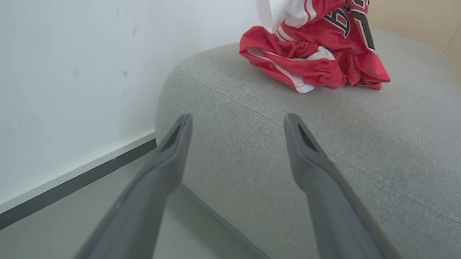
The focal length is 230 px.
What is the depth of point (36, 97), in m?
0.383
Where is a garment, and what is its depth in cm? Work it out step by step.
Pixel: (309, 46)
Endpoints: (247, 31), (368, 5)
Span in pixels = √((368 - 247)² + (31 - 5)²) = 124 px
Physical span ≈ 17.8 cm
Depth = focal length × physical span / span in pixels = 230 × 17.8 / 124 = 33.0 cm
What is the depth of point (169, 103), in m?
0.418
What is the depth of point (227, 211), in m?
0.397
